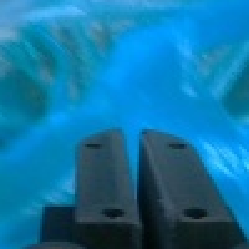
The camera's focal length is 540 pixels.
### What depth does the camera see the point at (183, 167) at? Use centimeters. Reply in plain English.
The estimated depth of the point at (183, 167) from the camera is 9.5 centimeters.

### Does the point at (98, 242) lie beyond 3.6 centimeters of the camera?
Yes

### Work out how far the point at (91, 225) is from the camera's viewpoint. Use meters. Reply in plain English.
The depth of the point at (91, 225) is 0.078 meters.

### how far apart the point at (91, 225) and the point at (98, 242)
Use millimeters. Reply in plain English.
The point at (91, 225) and the point at (98, 242) are 3 millimeters apart.

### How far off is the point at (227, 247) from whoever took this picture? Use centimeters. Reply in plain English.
The point at (227, 247) sits 7.9 centimeters from the camera.

